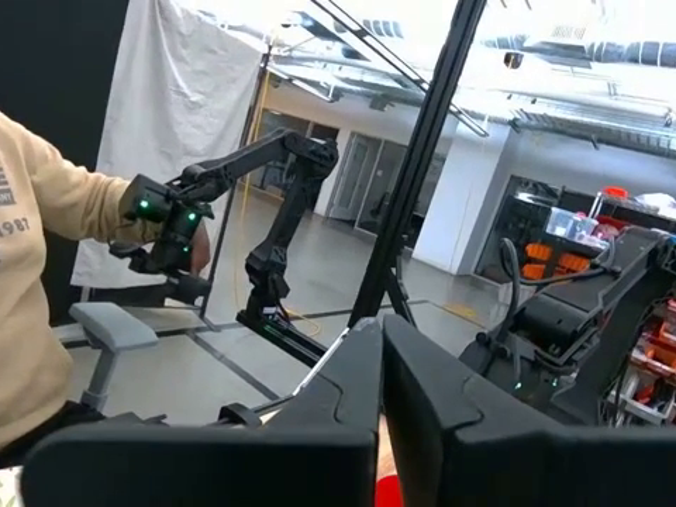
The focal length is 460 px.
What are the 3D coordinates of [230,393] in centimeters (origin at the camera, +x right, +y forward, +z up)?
(-58.1, 241.8, -75.4)

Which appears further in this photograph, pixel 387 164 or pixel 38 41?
pixel 387 164

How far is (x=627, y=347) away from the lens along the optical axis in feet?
1.97

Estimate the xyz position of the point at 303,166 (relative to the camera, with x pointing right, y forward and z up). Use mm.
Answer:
(-66, 861, 164)

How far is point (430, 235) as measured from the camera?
5.75 m

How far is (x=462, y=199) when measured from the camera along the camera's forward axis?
561.1cm

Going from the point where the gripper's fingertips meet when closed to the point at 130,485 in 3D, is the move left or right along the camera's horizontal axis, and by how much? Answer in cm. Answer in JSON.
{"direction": "left", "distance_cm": 2.5}

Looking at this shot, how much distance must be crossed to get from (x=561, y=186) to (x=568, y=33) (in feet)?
6.81

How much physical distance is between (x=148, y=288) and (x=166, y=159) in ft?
3.15

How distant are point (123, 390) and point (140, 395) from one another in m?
0.08

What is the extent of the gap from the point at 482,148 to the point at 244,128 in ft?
11.45

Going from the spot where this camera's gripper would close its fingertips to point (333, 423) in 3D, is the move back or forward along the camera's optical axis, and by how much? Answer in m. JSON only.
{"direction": "back", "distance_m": 0.051}

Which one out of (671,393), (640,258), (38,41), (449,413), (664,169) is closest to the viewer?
(449,413)

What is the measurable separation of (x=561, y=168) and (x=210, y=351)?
4.50 metres

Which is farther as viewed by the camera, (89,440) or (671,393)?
(671,393)

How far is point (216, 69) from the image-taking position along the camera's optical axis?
272.6 cm

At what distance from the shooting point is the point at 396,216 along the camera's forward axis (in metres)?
0.81

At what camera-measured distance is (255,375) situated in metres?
2.69

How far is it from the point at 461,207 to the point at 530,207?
2.585ft

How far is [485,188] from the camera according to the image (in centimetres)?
551.4

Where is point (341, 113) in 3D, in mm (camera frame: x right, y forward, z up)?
(38, 5381, 1662)

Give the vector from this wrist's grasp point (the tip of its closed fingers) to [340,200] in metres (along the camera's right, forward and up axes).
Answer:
(0.013, 5.460, 0.667)

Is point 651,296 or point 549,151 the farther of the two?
point 549,151

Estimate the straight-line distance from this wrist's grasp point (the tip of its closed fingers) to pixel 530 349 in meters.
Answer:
0.37

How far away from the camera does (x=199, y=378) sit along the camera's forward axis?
2.47m

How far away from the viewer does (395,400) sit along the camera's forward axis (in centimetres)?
8.6

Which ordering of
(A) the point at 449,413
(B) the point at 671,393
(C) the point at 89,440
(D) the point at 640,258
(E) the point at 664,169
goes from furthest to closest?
(E) the point at 664,169
(B) the point at 671,393
(D) the point at 640,258
(A) the point at 449,413
(C) the point at 89,440
